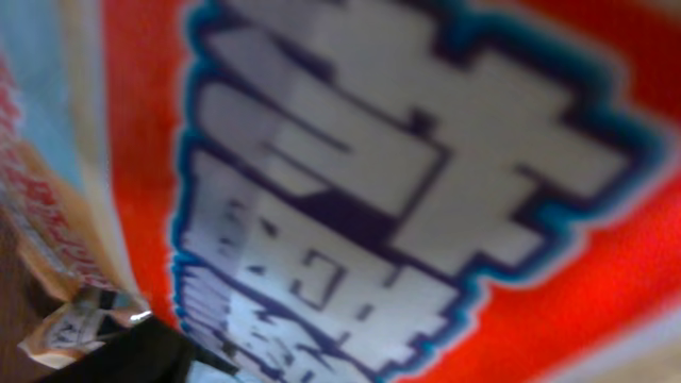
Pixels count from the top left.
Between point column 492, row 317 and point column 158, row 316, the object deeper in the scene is point column 158, row 316.
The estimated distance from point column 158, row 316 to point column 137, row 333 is 10 millimetres.
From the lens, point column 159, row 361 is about 74 millimetres away.
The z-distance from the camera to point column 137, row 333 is 70 millimetres.
